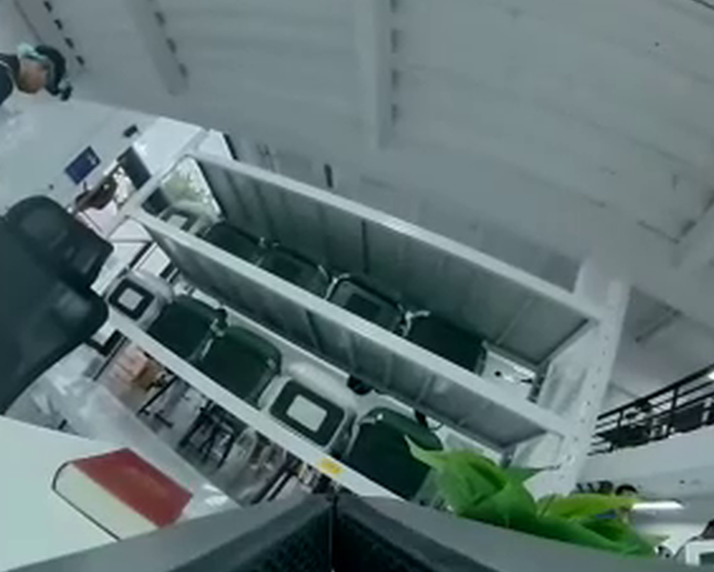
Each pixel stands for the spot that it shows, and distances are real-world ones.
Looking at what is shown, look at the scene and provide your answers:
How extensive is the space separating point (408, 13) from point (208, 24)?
162.0 centimetres

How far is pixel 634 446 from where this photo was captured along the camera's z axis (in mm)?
4864

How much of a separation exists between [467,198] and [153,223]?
1.791 meters

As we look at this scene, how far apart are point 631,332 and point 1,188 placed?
814.2 centimetres

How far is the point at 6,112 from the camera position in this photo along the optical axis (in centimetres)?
297.0

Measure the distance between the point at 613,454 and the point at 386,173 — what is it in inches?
225.12

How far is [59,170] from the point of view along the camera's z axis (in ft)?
12.986

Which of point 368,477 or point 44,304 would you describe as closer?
point 44,304

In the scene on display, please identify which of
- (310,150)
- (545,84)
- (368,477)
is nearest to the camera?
(368,477)

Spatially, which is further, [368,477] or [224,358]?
[224,358]

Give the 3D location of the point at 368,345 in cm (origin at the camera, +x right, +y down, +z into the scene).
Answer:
(4.3, 22.1, 140.6)

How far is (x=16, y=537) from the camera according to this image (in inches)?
10.57

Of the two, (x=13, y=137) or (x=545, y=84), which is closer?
(x=545, y=84)

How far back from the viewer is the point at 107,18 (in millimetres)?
2750

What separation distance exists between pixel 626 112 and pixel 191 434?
187.61 inches

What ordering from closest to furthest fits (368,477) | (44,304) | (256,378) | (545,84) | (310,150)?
(44,304) → (368,477) → (256,378) → (545,84) → (310,150)

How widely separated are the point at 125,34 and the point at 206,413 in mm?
4060

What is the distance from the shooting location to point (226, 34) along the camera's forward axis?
98.00 inches

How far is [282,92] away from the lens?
2.766 metres

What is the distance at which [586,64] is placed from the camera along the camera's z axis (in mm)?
1557

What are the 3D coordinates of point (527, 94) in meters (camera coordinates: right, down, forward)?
(0.913, -1.018, 1.856)

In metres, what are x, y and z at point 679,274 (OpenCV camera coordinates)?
(1.917, -0.086, 1.925)

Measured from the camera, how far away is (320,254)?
6.650ft
